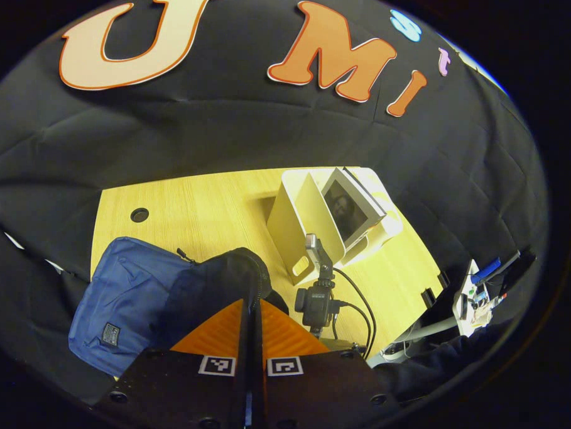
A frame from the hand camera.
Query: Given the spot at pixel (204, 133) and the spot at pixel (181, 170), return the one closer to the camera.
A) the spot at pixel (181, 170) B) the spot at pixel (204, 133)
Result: B) the spot at pixel (204, 133)
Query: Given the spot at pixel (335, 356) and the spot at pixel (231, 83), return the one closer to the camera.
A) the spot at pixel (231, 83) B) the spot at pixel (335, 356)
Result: B) the spot at pixel (335, 356)
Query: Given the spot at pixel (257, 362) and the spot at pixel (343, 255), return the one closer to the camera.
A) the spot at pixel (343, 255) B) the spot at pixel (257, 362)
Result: B) the spot at pixel (257, 362)
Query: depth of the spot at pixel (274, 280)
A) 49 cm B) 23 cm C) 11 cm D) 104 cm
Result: A) 49 cm
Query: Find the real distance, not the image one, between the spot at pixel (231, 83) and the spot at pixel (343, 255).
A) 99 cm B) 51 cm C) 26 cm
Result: B) 51 cm
